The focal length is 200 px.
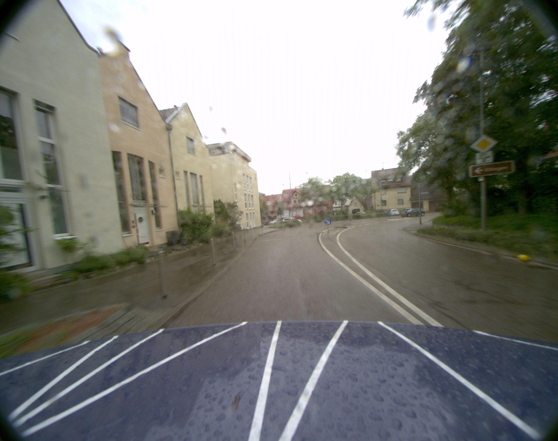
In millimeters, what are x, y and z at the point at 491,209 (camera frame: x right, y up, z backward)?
(12918, 813, -11991)

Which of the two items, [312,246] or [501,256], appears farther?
[312,246]

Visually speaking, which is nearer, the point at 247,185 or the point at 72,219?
the point at 72,219

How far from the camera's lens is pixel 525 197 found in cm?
973

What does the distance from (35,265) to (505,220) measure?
19396 mm

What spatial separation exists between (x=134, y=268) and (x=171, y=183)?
7.01 meters

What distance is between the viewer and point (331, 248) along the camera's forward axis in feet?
33.2

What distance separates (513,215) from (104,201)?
19.7 metres

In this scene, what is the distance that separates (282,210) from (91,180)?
26.8 m

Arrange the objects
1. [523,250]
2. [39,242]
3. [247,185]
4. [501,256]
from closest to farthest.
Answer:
[39,242] < [523,250] < [501,256] < [247,185]

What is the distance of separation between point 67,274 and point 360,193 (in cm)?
4555

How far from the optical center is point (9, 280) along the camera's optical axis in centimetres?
495

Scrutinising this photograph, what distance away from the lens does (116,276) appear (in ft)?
21.6

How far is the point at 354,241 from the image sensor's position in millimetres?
12074

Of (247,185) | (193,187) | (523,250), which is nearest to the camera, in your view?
(523,250)

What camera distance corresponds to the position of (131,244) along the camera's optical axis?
31.7 ft

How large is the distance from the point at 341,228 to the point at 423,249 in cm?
1418

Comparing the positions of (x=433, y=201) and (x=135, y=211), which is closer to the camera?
(x=135, y=211)

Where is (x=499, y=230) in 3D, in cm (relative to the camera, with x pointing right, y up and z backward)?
(1138, -38, -1014)

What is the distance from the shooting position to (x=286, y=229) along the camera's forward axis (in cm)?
2456

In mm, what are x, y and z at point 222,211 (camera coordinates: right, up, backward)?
(-5493, 1091, -18640)

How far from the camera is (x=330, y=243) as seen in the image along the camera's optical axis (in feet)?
38.7

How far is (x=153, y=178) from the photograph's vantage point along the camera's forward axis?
37.5 ft
